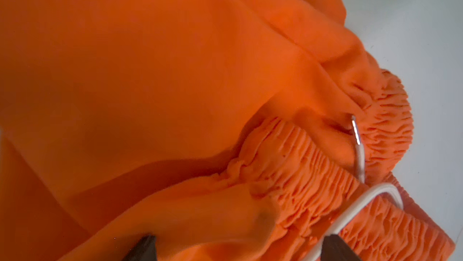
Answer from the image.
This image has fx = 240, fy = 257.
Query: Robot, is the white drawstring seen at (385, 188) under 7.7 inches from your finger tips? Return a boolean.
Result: true
